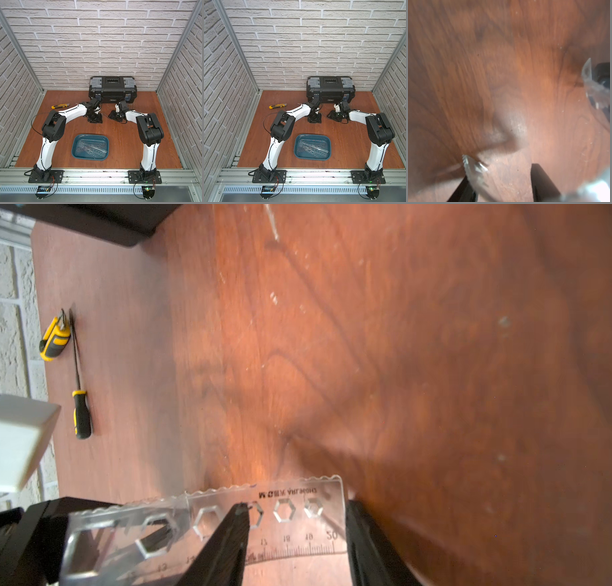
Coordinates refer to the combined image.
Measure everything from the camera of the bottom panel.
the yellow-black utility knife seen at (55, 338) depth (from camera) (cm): 30.3
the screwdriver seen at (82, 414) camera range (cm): 28.5
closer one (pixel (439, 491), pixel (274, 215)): pixel (439, 491)
